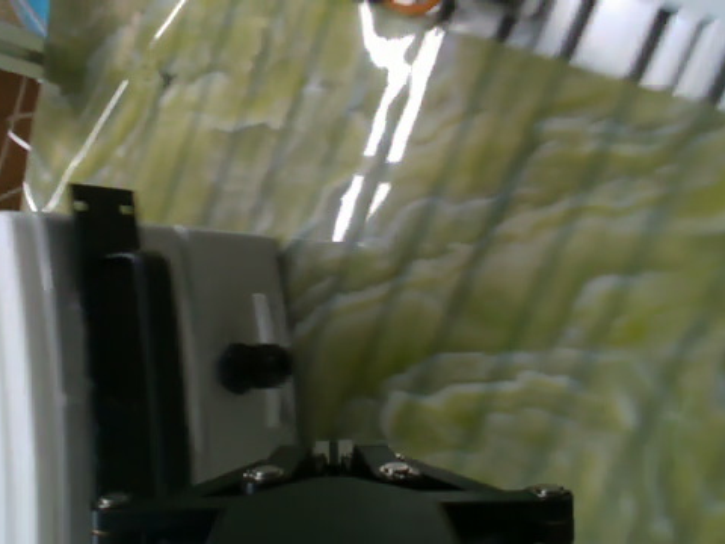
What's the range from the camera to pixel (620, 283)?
366 mm

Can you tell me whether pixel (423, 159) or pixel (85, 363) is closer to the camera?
pixel (85, 363)

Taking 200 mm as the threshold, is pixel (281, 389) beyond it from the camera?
yes

